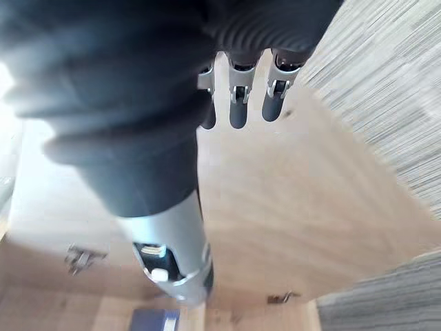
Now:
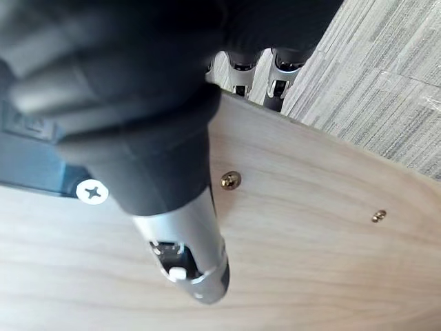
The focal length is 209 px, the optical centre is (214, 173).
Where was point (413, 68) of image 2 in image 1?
[431, 68]
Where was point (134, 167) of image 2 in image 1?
on the gripper
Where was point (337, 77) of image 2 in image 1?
[366, 57]
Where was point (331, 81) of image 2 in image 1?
[359, 58]
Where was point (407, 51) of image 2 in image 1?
[433, 52]
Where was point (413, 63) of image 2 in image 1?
[432, 65]
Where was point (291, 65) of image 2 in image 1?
on the gripper
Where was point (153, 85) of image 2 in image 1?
on the gripper
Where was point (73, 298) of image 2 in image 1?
hidden
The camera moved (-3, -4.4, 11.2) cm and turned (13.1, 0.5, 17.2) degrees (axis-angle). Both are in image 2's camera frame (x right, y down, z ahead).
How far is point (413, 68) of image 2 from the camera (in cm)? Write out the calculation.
In image 1: (431, 68)
Lens distortion: too large to triangulate
Estimated depth: about 64.6 cm
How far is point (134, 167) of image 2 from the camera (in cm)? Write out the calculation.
In image 1: it moves with the camera, so can't triangulate
Estimated depth: about 5.5 cm
